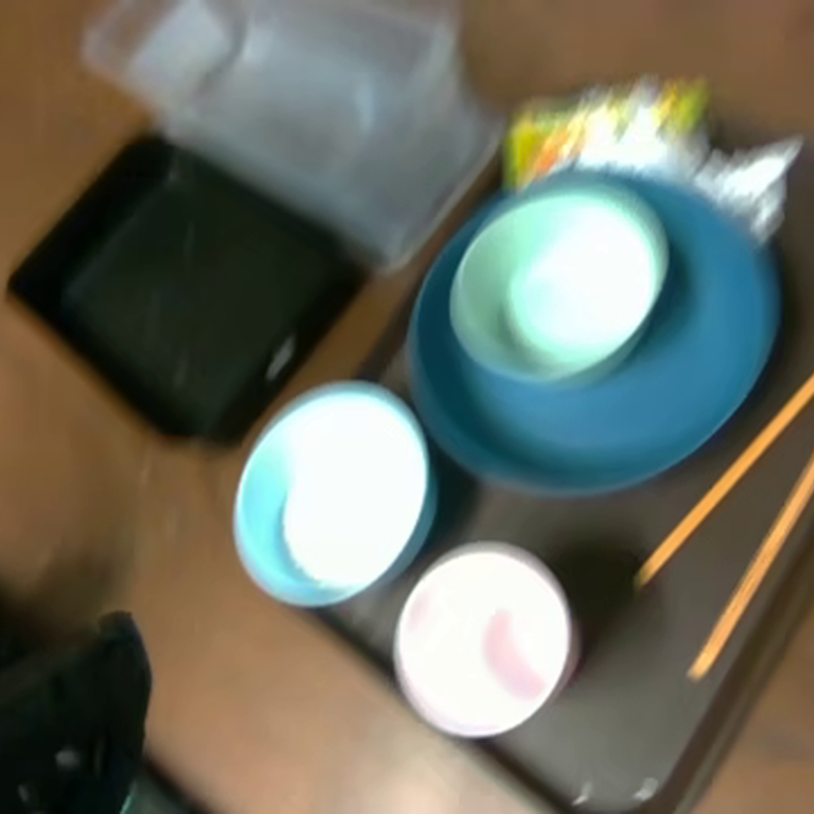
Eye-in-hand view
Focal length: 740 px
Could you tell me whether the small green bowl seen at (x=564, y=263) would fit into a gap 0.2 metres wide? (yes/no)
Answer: Yes
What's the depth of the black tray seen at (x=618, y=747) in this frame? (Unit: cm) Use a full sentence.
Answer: The estimated depth of the black tray seen at (x=618, y=747) from the camera is 37 centimetres.
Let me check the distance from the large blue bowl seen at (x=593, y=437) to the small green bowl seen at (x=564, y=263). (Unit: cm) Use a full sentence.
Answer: The Euclidean distance from the large blue bowl seen at (x=593, y=437) to the small green bowl seen at (x=564, y=263) measures 12 centimetres.
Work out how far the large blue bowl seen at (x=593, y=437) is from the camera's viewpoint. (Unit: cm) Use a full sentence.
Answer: The distance from the camera to the large blue bowl seen at (x=593, y=437) is 42 centimetres.
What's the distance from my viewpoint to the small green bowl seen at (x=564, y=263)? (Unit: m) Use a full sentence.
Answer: The distance from the camera to the small green bowl seen at (x=564, y=263) is 0.46 metres.
